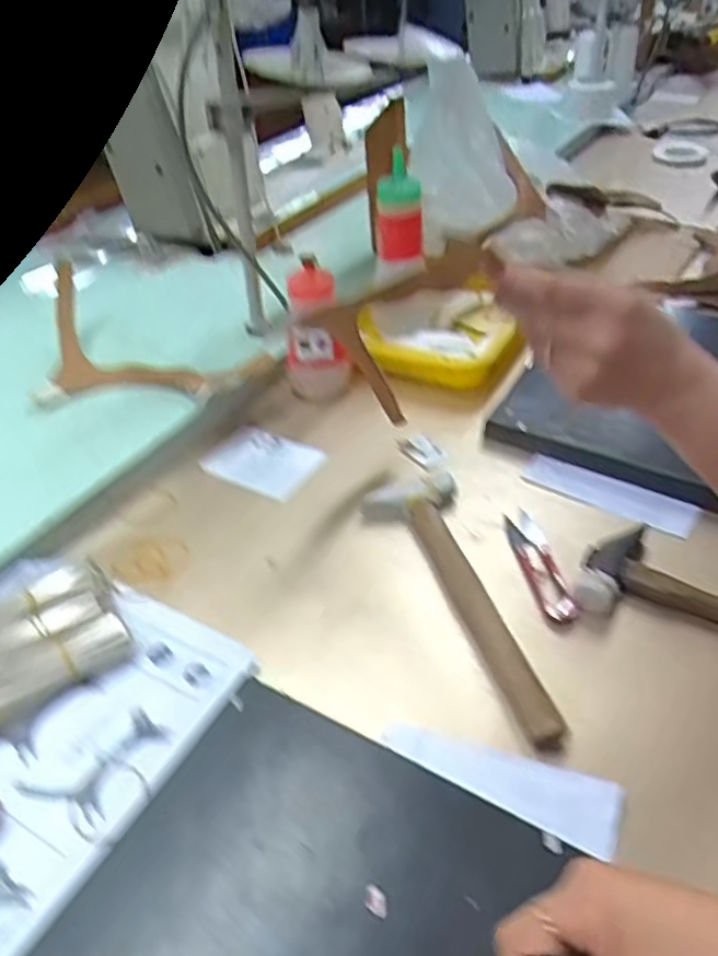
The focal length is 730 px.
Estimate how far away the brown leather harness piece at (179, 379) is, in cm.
72.8
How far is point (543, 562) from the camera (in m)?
0.568
